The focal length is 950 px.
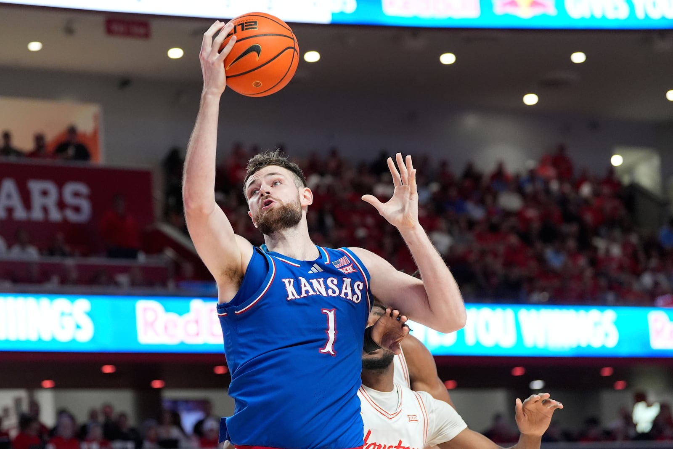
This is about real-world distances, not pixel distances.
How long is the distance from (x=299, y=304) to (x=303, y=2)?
10.8 metres

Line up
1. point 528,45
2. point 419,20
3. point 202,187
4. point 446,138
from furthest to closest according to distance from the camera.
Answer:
point 446,138 > point 528,45 > point 419,20 > point 202,187

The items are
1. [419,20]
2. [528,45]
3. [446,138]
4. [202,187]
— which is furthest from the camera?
[446,138]

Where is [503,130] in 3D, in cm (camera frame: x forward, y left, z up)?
(2383, -418, 235)

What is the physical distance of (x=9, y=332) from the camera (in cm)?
1229

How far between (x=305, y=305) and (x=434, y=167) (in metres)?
19.4

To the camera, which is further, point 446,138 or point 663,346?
point 446,138

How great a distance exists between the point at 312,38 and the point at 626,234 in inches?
326

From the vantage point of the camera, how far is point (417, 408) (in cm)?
492

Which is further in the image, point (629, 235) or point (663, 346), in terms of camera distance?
point (629, 235)

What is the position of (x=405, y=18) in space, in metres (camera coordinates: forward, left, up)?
(14.65, -1.06, 3.17)

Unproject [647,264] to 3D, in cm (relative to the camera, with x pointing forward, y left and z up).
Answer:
(1933, -631, -80)

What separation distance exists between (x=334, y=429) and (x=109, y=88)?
59.9 feet

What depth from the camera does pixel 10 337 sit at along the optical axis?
12281mm

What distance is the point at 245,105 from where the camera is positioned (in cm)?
2212

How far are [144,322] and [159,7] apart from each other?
4406 millimetres

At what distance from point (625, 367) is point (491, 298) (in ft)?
9.27

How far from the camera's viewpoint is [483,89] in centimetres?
2206

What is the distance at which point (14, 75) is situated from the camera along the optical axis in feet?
65.4

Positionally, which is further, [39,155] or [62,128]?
[62,128]

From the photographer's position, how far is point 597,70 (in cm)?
2059

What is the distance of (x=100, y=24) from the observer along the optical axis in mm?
17297

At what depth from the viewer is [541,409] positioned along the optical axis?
4.40 metres
